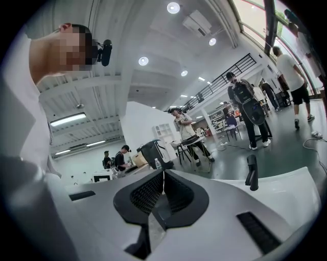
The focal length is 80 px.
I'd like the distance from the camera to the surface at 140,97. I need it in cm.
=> 613.8 centimetres.
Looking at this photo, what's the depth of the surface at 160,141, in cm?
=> 252.4 centimetres.
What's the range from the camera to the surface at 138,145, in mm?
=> 2749 millimetres.
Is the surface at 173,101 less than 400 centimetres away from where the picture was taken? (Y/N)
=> N.
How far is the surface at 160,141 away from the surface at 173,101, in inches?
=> 237.9 inches.
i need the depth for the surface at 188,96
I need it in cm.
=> 779.0 centimetres.
